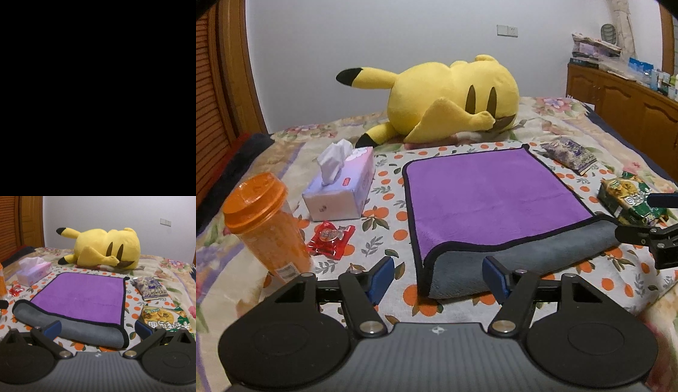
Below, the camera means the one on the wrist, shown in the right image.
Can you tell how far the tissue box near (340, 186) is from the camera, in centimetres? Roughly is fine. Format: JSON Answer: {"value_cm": 30}
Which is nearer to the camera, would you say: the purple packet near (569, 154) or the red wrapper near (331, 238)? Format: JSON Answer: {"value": "red wrapper"}
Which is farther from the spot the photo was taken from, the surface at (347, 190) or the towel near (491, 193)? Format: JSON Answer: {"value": "towel near (491, 193)"}
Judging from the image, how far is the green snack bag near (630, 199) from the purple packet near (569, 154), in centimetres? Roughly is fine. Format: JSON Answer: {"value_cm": 19}
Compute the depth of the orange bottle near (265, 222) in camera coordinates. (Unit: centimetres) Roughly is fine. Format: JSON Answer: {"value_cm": 16}
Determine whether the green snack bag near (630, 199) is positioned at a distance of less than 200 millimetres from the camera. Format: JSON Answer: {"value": false}
